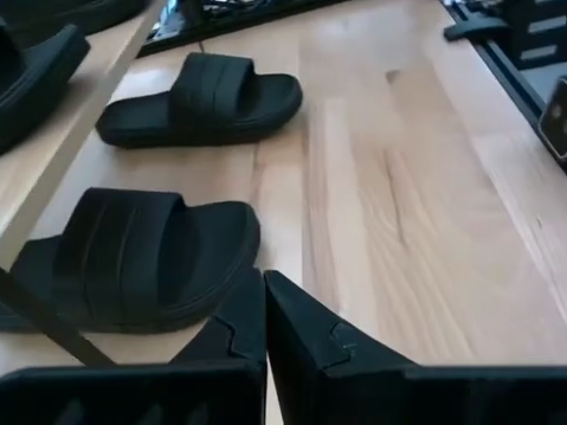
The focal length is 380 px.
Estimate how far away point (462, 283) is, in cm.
24.1
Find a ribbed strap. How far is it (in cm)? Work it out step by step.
Position in the image: (216, 75)
Edges: (172, 88), (242, 94)
Apparent span = √((242 − 172)² + (94 − 88)²) = 70 px
Physical span ≈ 7.9 cm
Depth = focal length × physical span ÷ apparent span = 380 × 7.9 ÷ 70 = 42.9 cm
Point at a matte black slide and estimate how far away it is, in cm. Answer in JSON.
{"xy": [226, 105], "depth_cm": 39.7}
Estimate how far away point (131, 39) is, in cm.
29.8
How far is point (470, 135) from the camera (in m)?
0.327
